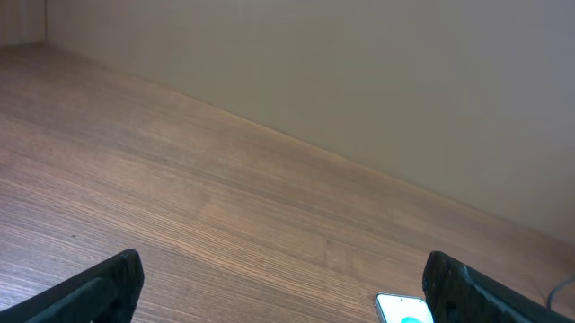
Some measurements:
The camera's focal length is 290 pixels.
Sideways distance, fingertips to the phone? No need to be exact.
Right 5 inches

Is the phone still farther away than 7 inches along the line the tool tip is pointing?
No

